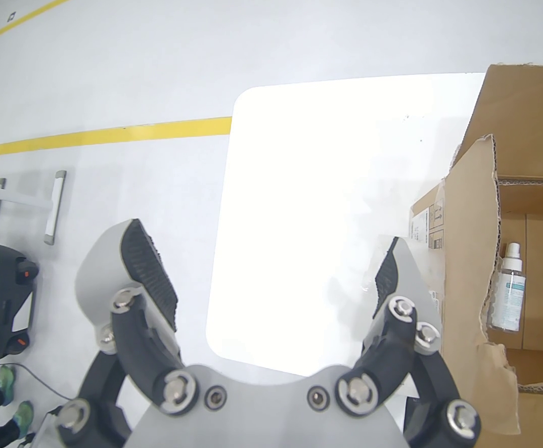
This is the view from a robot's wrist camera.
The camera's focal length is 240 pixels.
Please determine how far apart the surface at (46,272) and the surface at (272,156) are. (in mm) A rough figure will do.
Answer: The 3D distance between the surface at (46,272) and the surface at (272,156) comes to 1755 mm.
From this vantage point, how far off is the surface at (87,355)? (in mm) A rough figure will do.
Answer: The surface at (87,355) appears at a camera distance of 1257 mm.
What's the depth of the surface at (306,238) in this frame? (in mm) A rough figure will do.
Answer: The surface at (306,238) has a depth from the camera of 476 mm.
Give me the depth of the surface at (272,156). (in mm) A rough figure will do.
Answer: The surface at (272,156) lies at roughly 521 mm from the camera.
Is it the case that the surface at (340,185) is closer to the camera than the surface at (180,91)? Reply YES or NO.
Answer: YES.
